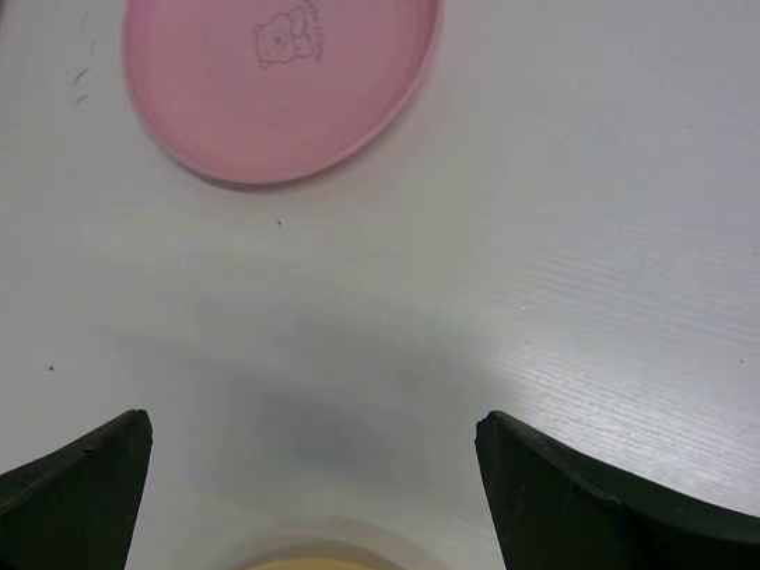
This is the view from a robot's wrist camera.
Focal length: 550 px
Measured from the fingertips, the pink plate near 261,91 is 26.7 centimetres away.
